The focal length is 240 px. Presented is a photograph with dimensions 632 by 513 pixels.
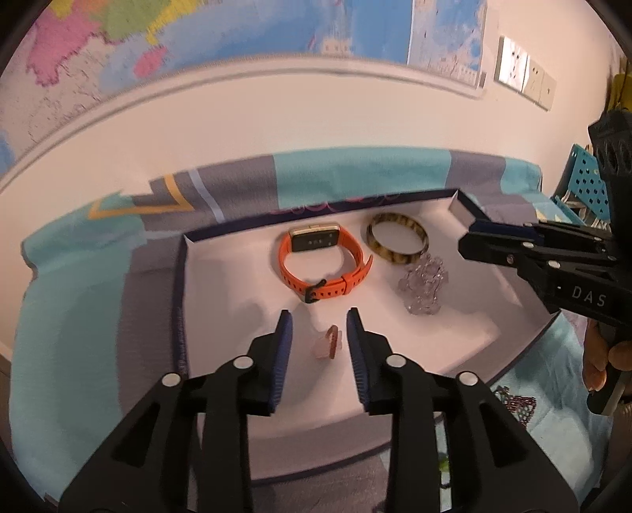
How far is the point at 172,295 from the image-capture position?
0.140 meters

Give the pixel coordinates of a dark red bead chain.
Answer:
(518, 406)

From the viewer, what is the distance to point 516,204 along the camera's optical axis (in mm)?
294

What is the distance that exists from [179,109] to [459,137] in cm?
37.6

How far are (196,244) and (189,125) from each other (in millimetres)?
126

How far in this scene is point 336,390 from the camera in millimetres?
133

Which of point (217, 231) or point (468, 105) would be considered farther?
point (468, 105)

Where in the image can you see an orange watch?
[322,262]

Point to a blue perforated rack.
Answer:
[584, 185]

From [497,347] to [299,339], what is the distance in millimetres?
160

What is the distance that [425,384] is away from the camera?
6.5cm

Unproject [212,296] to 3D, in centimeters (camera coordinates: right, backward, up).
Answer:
(-8.1, -17.3, -3.2)

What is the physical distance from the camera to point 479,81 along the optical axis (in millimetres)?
227

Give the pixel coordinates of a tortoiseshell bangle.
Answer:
[397,243]

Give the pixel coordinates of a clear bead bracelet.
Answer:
(422, 285)

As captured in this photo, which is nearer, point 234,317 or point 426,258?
point 234,317

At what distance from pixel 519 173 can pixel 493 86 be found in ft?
0.715

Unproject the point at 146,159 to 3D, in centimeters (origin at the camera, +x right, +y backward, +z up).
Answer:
(-18.7, -20.2, 10.4)

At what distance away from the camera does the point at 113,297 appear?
0.541 feet

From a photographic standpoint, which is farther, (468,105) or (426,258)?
(468,105)

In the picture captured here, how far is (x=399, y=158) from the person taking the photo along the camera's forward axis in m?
0.281

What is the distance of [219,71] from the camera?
0.550ft

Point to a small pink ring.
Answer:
(333, 339)
